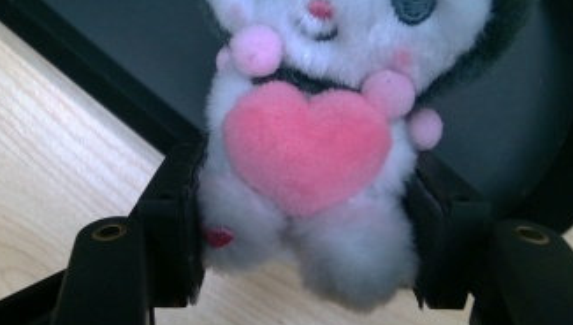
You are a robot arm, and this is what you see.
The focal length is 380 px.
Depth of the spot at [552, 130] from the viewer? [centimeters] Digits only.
15.9
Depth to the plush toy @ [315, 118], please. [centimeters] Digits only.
6.0
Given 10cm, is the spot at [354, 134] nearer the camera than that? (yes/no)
Yes
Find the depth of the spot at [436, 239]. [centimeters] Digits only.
7.2
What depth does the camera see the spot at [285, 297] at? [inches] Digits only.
6.5
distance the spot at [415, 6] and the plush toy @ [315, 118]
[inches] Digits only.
0.8
